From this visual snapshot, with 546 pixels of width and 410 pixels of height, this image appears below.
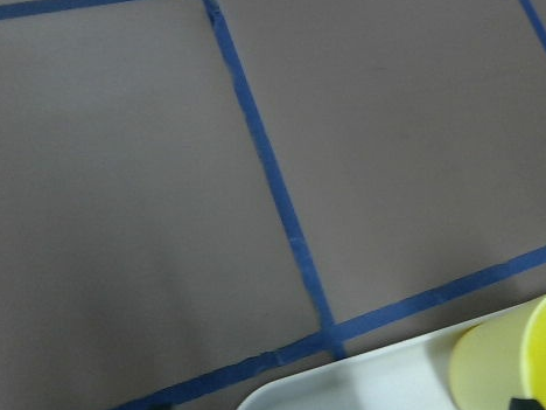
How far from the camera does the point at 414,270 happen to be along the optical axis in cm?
31.9

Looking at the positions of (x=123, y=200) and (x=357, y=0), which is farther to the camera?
(x=357, y=0)

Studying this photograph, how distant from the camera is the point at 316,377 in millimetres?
280

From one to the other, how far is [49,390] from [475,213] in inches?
10.32

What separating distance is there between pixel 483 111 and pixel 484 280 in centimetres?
12.0

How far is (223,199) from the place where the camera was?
0.310 meters

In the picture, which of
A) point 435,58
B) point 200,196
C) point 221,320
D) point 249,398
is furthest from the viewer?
point 435,58

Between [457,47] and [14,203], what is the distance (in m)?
0.303

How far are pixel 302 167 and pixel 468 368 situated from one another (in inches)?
5.71

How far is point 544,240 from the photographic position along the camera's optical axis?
0.344 meters

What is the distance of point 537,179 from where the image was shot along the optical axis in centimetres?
35.8

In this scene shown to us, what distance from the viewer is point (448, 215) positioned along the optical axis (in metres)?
0.336

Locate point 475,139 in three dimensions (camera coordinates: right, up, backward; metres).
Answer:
(0.136, 0.044, -0.359)

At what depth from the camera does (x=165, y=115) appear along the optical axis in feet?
1.051

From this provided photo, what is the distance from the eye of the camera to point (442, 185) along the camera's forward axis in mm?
342

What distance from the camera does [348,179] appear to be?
12.99 inches

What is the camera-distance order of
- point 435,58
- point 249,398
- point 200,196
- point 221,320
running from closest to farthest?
point 249,398 → point 221,320 → point 200,196 → point 435,58

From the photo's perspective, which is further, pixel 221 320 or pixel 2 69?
pixel 2 69

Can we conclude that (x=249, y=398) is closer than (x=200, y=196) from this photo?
Yes

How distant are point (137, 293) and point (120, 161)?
7.5cm

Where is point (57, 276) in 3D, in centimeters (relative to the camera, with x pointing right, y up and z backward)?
(-10.9, -3.6, -27.9)

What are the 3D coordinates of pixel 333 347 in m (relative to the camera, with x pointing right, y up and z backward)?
(0.033, -0.078, -0.294)

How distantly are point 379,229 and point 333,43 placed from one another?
130mm
